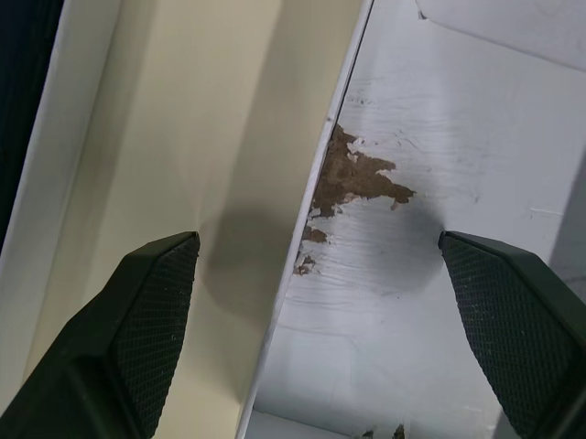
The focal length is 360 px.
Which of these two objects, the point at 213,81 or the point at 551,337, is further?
the point at 213,81

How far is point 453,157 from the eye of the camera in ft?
0.356

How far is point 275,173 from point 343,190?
2.1 cm

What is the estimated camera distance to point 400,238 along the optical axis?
10.8 centimetres

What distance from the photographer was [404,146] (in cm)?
10.8

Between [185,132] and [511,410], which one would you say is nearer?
[511,410]

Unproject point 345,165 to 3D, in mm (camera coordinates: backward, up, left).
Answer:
(-107, 16, -17)

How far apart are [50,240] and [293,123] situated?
0.079m

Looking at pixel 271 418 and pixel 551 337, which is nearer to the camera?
pixel 551 337

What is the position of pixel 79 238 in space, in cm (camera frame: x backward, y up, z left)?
(-10.7, -0.6, 6.3)

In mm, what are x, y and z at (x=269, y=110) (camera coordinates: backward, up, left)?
(-110, 33, 6)

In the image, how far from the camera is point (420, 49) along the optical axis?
0.108 metres

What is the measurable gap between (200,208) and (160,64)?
0.047m

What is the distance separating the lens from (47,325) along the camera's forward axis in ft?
0.356

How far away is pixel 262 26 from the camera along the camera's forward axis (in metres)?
0.109

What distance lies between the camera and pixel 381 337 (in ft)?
0.361

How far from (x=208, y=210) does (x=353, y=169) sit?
44 mm

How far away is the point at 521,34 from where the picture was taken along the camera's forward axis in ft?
0.358

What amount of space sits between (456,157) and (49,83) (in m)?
0.111

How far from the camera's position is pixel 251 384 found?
0.088 meters
